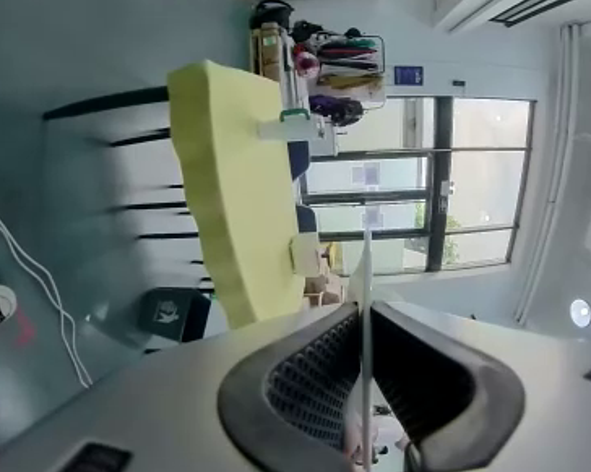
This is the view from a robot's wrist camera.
the depth at the point at column 161, row 111? [m]
About 1.34 m

the depth at the point at column 232, row 99? [m]
About 0.67 m

the depth at the point at column 518, row 252? [m]
About 3.96 m

the depth at the point at column 575, row 226? [m]
About 2.58 m

